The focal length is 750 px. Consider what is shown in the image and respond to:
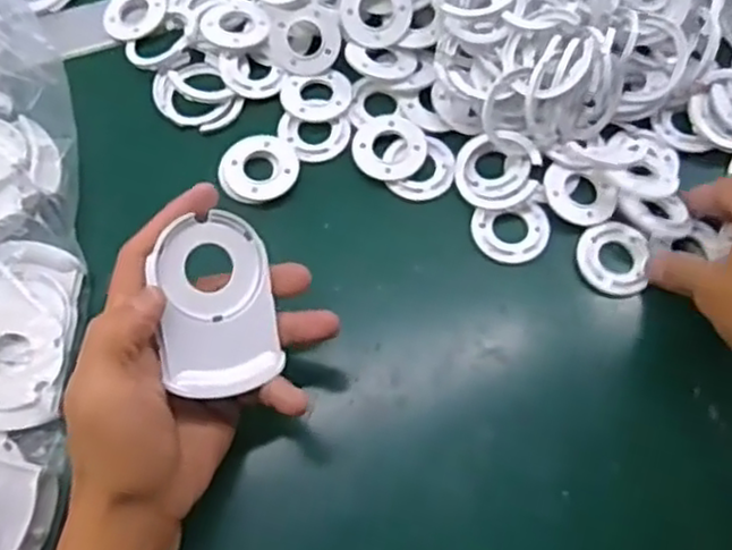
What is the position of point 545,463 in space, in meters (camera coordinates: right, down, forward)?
(0.094, 0.098, 0.390)

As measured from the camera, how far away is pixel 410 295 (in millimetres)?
430

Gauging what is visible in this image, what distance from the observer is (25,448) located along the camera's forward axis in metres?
0.387

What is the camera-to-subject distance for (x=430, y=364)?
1.352ft

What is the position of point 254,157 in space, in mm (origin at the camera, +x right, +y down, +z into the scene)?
(-68, -72, 456)

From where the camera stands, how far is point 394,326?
16.65 inches

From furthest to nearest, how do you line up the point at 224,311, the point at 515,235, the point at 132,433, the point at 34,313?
the point at 515,235, the point at 34,313, the point at 224,311, the point at 132,433

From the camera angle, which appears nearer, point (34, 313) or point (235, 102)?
point (34, 313)

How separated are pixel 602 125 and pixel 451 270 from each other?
5.04 inches

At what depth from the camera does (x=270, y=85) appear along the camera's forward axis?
1.563 feet

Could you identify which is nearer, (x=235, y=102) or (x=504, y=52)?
(x=504, y=52)

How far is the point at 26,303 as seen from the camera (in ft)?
1.296

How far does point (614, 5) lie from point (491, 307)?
194 millimetres

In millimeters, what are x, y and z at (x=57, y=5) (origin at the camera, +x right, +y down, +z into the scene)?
(-211, -184, 513)

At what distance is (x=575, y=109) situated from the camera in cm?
44.3

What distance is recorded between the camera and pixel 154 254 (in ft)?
1.128

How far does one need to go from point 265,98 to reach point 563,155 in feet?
0.618

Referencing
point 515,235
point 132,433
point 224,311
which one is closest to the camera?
point 132,433

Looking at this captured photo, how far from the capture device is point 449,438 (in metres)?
0.395

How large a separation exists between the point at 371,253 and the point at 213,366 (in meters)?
0.126

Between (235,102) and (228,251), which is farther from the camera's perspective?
(235,102)

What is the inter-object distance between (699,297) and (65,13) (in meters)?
0.443

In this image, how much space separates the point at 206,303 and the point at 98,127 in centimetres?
17.7
